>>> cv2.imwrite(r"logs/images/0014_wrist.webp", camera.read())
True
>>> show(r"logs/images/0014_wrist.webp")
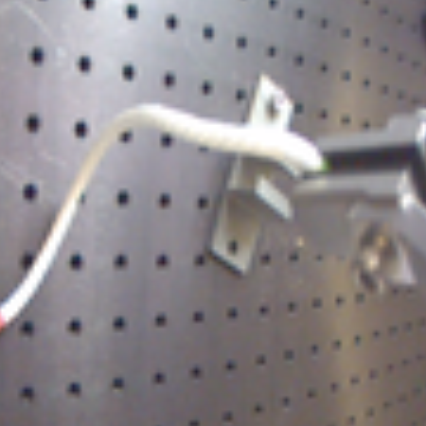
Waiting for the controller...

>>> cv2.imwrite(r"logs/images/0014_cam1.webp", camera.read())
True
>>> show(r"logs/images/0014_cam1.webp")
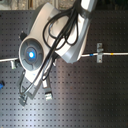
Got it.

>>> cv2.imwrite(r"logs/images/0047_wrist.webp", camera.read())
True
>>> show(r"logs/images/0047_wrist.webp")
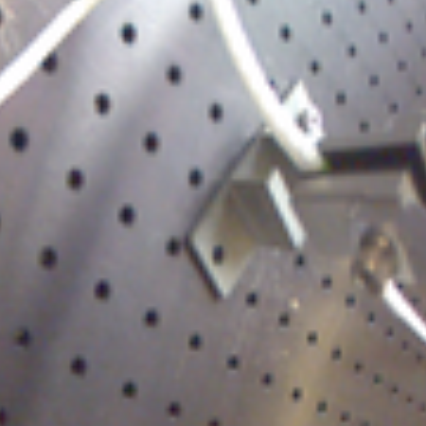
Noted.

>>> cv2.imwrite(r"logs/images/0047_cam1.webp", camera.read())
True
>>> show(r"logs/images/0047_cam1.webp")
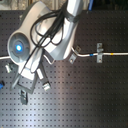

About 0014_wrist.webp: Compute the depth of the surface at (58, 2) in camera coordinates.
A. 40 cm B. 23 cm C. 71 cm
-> B. 23 cm
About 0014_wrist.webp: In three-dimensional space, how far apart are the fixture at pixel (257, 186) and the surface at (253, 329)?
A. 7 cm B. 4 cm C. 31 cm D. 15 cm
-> A. 7 cm
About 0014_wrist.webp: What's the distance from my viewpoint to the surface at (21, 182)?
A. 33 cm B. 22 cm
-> B. 22 cm
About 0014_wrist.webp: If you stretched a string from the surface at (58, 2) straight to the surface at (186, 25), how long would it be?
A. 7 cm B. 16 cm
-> A. 7 cm
